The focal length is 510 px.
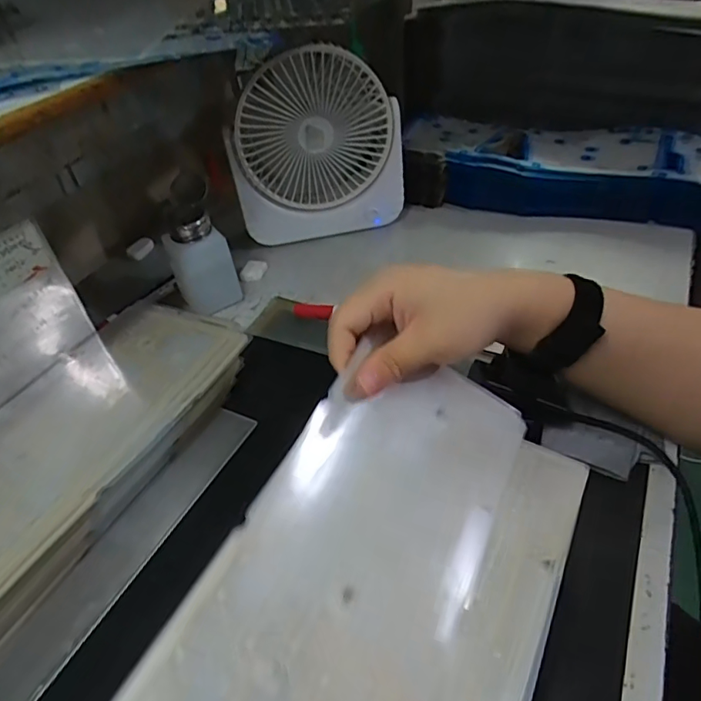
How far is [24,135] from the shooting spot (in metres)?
0.263

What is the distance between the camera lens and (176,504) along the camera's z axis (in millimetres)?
375

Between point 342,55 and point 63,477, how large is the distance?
1.448 feet

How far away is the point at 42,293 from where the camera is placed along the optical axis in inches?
15.85

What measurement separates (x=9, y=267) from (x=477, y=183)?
0.505 m

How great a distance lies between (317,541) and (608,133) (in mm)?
644

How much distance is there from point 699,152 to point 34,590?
2.558 feet

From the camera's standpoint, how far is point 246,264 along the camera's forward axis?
1.915 ft

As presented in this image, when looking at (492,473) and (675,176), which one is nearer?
(492,473)

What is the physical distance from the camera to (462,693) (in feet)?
0.795

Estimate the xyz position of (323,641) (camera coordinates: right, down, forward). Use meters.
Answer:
(-0.013, 0.138, 0.242)

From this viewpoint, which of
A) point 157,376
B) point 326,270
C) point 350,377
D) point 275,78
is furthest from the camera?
point 326,270

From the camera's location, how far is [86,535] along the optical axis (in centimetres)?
34.2

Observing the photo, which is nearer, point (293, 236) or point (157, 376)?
point (157, 376)

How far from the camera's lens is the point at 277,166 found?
22.59 inches

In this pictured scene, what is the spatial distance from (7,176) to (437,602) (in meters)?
0.313

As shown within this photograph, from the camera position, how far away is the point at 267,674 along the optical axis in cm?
23.0

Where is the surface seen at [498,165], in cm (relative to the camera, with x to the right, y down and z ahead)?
(17.9, -22.5, 62.0)

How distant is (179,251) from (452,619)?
0.400m

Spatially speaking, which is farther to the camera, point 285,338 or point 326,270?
point 326,270

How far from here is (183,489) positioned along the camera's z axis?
384 mm

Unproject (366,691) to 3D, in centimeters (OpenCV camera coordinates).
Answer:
(0.7, 15.7, 23.5)

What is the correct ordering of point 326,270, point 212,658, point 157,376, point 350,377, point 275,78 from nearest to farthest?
point 212,658, point 350,377, point 157,376, point 275,78, point 326,270
